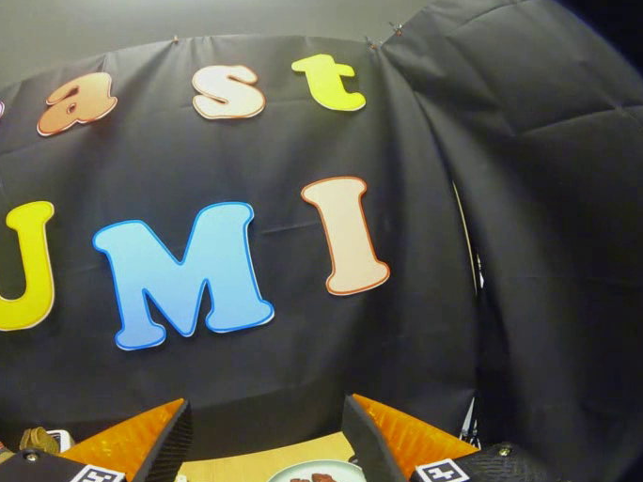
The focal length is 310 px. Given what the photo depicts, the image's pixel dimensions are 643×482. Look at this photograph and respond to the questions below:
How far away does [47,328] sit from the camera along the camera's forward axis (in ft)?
1.33

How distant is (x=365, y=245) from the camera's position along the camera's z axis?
0.71 m

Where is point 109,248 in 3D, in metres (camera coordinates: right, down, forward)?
(-0.423, 0.006, 0.502)

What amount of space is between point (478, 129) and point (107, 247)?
101.6cm

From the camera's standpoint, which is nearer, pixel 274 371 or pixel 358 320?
pixel 274 371

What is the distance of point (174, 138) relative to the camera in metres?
0.61

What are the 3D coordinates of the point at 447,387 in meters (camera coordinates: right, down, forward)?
(0.377, 0.440, 0.703)

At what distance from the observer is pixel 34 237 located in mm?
423

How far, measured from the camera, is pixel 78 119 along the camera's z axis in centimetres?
51.0

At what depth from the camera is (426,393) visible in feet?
2.25

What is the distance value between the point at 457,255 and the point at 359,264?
0.974 ft

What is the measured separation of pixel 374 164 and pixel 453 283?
0.41 metres

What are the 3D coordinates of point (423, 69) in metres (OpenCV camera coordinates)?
(0.392, -0.691, 0.863)

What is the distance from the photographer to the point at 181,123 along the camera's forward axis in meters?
0.63

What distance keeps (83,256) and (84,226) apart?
0.07 m

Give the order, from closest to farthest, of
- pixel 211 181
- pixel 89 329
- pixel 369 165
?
pixel 89 329
pixel 211 181
pixel 369 165

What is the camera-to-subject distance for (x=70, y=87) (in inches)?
20.07

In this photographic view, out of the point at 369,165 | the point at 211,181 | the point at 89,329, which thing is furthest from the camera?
the point at 369,165

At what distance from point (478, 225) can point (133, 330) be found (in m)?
0.89

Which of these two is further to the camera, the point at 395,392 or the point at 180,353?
the point at 395,392

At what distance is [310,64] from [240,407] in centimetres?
110.4

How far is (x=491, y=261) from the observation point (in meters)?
0.72

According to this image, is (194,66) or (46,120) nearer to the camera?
(46,120)
